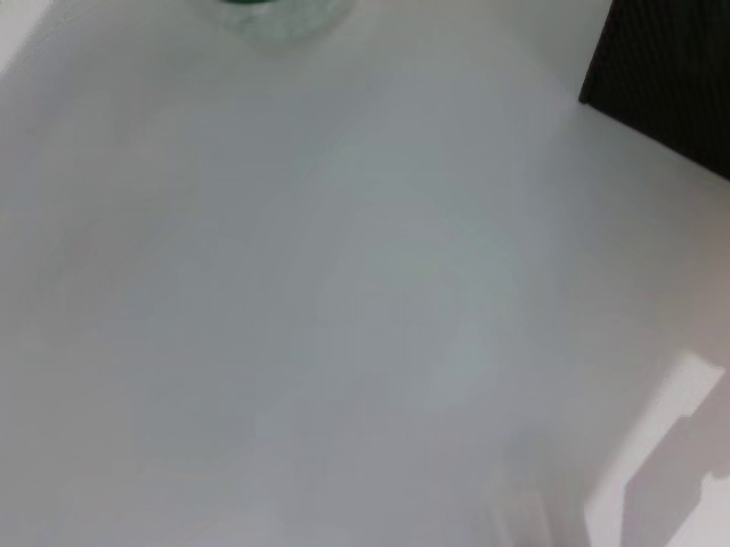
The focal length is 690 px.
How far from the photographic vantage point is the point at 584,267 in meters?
0.217

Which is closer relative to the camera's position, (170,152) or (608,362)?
(608,362)

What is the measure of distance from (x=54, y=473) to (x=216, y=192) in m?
0.104

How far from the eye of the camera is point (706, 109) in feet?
0.637

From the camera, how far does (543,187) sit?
0.225 m

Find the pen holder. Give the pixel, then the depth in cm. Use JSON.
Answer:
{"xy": [673, 79], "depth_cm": 19.1}

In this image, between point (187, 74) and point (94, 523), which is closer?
point (94, 523)

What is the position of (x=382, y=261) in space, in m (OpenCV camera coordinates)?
(0.003, -0.005, 0.225)

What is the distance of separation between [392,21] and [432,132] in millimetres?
46

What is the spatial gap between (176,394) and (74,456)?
37 mm

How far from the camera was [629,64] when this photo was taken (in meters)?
0.197

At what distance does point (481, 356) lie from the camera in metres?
0.214

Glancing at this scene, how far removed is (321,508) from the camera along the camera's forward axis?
208 millimetres

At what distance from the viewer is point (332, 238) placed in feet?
0.751

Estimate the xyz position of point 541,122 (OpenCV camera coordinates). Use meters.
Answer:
(0.056, -0.051, 0.231)

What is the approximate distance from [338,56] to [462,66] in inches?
1.74

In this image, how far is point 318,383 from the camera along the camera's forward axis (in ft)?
0.713
